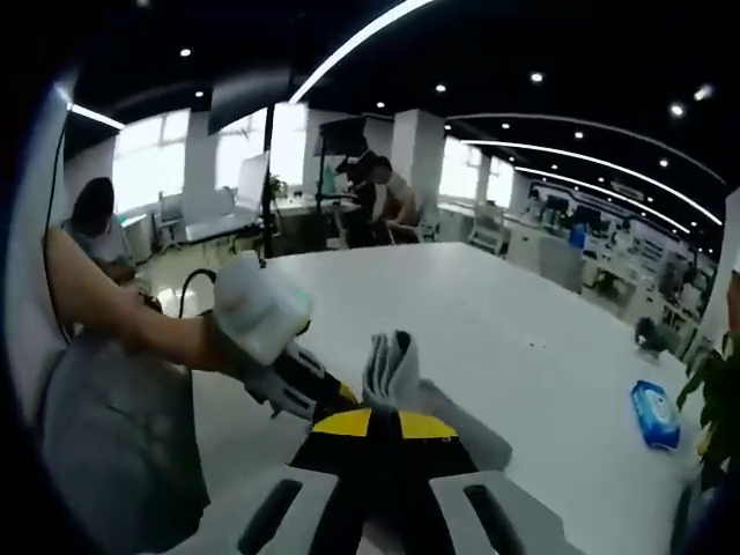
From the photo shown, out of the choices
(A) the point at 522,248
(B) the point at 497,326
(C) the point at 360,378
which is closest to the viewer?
(C) the point at 360,378

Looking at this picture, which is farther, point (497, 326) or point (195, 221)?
point (195, 221)

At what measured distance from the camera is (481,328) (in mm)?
485

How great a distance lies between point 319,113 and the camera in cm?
327.9

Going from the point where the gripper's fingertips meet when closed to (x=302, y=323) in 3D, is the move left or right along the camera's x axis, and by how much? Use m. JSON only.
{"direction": "left", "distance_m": 0.064}

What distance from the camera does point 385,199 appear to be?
7.459 feet

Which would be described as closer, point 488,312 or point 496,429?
point 496,429

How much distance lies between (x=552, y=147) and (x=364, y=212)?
13.709 ft

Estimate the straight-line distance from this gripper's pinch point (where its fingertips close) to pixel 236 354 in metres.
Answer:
0.124

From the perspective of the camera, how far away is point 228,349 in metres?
0.156

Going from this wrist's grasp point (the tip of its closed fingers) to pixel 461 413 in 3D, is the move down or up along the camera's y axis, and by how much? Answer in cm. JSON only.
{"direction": "down", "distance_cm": 10.2}

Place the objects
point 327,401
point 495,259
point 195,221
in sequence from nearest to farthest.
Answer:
point 327,401, point 495,259, point 195,221

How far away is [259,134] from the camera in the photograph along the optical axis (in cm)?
288.2

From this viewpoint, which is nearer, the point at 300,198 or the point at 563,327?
the point at 563,327

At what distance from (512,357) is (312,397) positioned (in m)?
0.362

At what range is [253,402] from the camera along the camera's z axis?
0.859 feet

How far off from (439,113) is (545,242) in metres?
3.456

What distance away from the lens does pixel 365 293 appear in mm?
582

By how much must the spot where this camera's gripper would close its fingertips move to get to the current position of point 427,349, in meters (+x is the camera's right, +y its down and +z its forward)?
(0.071, 0.043, 0.281)

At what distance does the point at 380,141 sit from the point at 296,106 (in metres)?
1.686

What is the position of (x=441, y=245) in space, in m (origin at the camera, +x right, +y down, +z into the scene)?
(0.294, -0.225, 1.126)

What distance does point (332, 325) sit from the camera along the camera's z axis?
44.5cm

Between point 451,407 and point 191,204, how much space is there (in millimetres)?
4194

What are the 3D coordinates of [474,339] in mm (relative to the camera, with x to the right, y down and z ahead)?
(187, 92, 449)

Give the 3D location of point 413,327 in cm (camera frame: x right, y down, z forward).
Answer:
(6.5, 6.8, 46.6)

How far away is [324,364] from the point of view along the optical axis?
0.350 metres

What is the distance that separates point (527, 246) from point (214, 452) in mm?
2720
